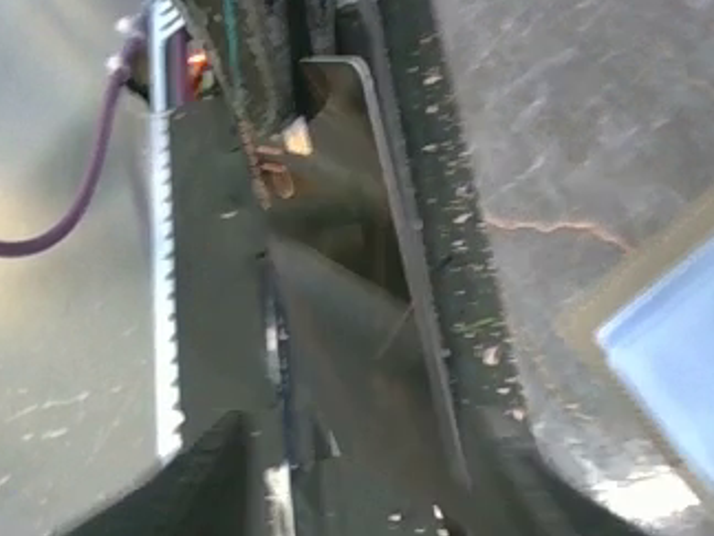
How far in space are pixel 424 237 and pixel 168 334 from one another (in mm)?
129

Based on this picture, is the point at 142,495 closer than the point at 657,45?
Yes

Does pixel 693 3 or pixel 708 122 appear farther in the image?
pixel 693 3

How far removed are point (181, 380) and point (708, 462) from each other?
0.227 m

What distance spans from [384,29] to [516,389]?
18.9cm

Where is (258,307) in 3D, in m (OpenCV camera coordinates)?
(-0.041, 0.017, 0.395)

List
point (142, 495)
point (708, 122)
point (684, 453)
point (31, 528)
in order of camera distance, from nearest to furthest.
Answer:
point (142, 495)
point (684, 453)
point (708, 122)
point (31, 528)

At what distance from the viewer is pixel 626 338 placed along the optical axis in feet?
0.920

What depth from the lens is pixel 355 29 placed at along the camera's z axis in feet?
1.441

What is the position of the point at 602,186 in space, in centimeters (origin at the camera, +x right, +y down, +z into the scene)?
(8.5, -2.8, 33.0)

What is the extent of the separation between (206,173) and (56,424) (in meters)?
0.137

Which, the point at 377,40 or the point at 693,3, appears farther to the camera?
the point at 377,40

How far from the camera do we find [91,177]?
0.500m

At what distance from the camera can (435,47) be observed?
40.6cm

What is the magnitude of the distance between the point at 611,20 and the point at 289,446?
0.200m

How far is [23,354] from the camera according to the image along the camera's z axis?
0.482 metres

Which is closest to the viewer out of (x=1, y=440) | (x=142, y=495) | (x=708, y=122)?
(x=142, y=495)

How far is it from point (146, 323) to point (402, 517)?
0.170 metres

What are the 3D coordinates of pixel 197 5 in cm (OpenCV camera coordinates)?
(-2.6, -4.2, 15.7)

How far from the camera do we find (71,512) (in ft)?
1.361

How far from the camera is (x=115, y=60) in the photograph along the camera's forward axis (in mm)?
525

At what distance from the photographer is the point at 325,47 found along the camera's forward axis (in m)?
0.154

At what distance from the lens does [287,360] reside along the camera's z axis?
0.378m
